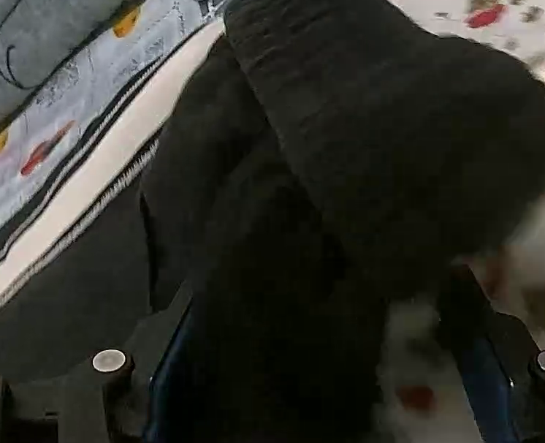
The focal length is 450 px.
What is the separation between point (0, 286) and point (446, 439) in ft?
0.885

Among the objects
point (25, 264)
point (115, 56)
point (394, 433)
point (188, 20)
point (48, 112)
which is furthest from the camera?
point (48, 112)

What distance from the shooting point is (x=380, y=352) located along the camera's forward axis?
10.6 cm

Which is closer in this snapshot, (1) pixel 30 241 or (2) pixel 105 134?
(2) pixel 105 134

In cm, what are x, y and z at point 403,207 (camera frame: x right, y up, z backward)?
(2.2, 0.2, -7.5)

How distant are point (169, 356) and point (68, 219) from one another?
16.8cm

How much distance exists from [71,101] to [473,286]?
0.460 m

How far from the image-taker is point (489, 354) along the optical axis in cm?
7.7

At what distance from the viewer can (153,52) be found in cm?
38.4

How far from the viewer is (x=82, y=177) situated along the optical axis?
228 mm

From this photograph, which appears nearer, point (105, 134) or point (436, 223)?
point (436, 223)

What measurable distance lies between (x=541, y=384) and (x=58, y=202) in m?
0.244

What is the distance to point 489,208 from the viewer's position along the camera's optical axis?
72mm

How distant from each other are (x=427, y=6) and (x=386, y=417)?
0.189 meters

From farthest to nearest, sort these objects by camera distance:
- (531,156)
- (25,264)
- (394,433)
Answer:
1. (25,264)
2. (394,433)
3. (531,156)

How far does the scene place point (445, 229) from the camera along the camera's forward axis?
2.88 inches

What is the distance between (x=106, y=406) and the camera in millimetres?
70

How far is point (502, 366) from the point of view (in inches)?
2.88

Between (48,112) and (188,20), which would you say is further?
(48,112)

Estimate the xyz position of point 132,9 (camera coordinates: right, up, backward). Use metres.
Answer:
(-0.153, 0.214, -0.420)

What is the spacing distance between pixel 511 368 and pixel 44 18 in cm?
50.3

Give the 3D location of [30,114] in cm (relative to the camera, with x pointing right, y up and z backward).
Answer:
(-29.9, 11.8, -48.3)

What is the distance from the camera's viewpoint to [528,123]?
0.231ft
